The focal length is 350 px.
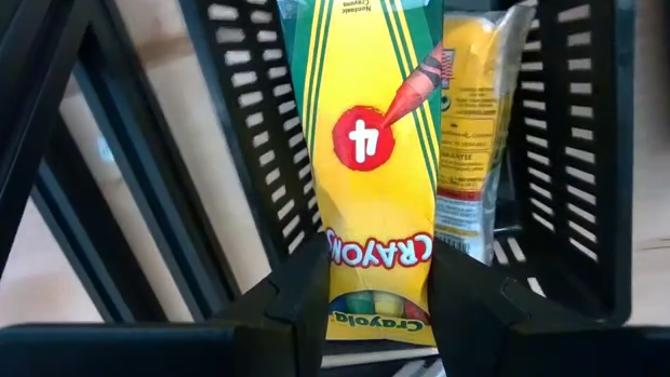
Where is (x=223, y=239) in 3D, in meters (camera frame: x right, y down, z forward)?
(-0.061, 0.028, 0.193)

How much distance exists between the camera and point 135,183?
170mm

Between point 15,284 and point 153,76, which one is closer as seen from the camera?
point 153,76

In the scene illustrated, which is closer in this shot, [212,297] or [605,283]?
[605,283]

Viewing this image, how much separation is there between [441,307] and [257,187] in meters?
0.07

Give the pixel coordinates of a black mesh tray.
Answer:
(564, 155)

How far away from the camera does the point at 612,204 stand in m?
0.10

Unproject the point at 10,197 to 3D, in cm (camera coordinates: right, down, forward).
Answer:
(-10.1, 0.3, 10.9)

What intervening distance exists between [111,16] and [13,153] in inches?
3.20

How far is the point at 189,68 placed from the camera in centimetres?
16.2

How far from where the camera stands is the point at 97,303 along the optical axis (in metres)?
0.20

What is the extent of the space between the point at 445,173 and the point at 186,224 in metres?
0.13

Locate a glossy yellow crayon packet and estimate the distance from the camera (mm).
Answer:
[375,155], 82 mm

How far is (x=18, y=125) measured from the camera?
11.2 cm

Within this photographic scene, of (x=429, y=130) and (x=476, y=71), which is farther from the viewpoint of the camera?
(x=476, y=71)

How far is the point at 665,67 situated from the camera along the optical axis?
0.13 m

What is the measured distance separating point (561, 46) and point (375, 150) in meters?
0.07

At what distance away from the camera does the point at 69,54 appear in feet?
0.45

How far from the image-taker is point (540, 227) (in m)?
0.14
